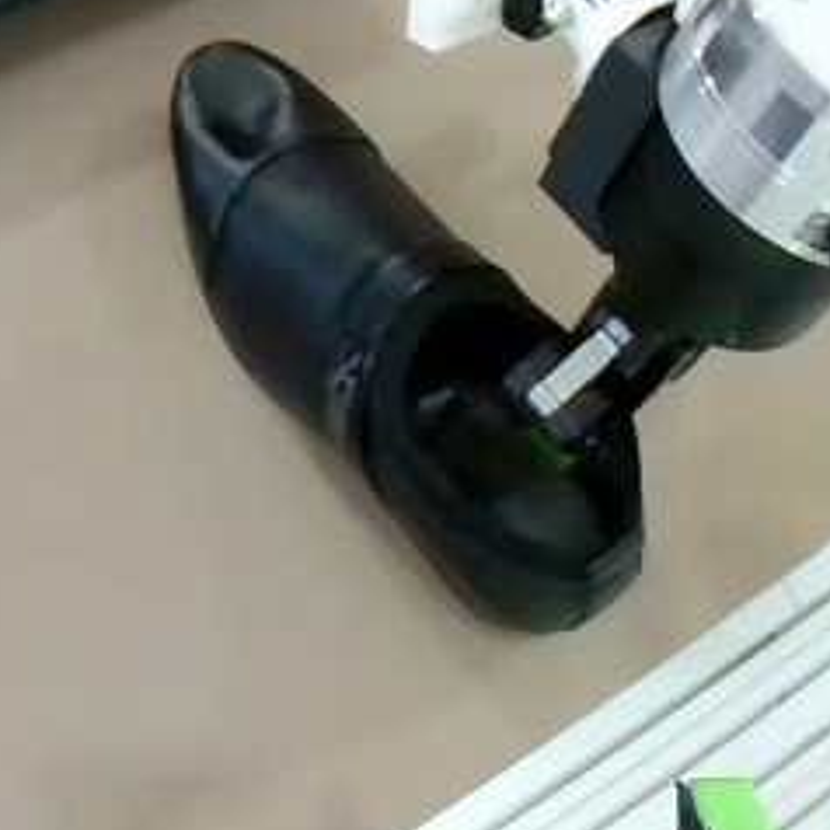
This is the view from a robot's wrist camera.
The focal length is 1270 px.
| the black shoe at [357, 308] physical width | 9.0 cm |
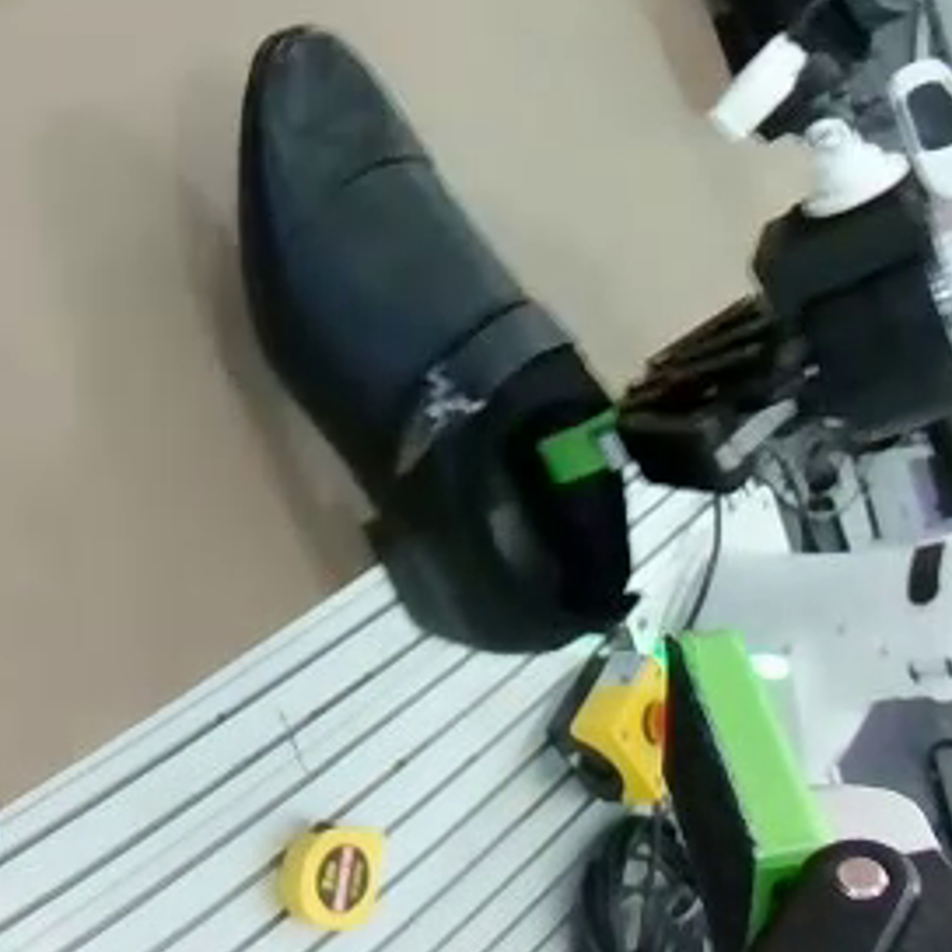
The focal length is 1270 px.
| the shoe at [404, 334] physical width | 9.9 cm |
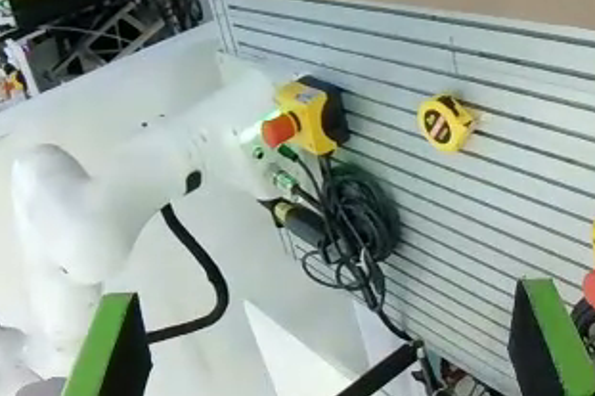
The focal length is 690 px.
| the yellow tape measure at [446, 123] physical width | 6.3 cm |
